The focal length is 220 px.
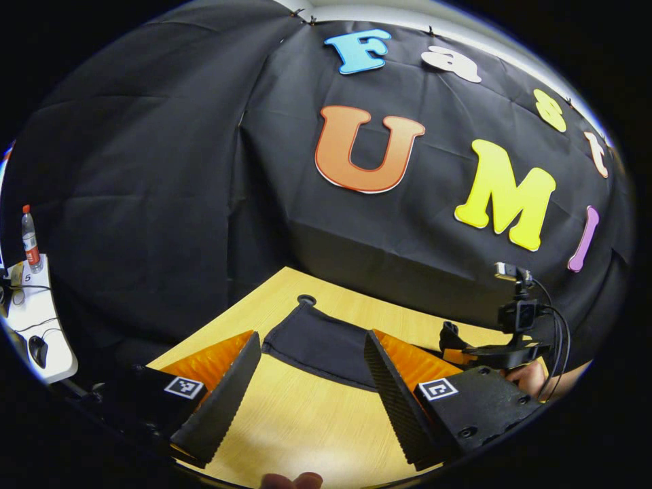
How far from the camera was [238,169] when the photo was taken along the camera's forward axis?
0.655m

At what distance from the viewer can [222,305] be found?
2.659ft

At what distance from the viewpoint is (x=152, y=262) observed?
547mm

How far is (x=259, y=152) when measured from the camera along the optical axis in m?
0.627

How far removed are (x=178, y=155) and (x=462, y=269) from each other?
0.940 meters

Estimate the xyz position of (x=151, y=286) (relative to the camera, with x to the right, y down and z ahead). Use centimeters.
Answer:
(-60.5, 16.4, 56.2)

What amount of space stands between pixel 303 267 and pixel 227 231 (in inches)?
12.21

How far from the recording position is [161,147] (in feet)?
1.441

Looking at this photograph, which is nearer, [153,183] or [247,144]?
[153,183]

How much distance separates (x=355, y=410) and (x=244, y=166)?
0.805 m

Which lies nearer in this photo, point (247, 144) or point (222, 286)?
point (247, 144)

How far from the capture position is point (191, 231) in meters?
0.623

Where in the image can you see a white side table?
(39, 326)

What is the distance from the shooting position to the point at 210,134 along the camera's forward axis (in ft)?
1.748

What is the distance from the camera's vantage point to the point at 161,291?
0.595 metres

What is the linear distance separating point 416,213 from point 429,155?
19.8 centimetres

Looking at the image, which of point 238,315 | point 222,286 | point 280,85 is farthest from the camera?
point 222,286

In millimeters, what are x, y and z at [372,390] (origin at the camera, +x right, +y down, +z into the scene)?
(90, 309, 316)

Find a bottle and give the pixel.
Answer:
(29,234)
